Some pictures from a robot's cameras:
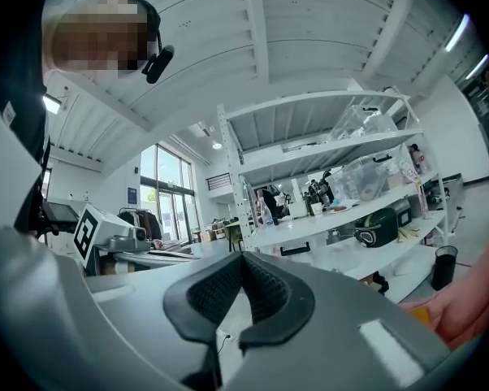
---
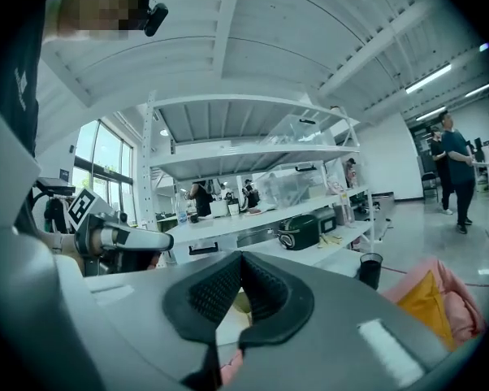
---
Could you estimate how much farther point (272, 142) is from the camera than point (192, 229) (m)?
Approximately 0.502 metres.

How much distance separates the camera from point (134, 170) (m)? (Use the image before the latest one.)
Approximately 2.783 metres.

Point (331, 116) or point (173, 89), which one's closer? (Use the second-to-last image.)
Point (331, 116).

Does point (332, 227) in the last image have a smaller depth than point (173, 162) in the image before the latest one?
Yes.

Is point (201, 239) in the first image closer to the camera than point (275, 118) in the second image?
No.

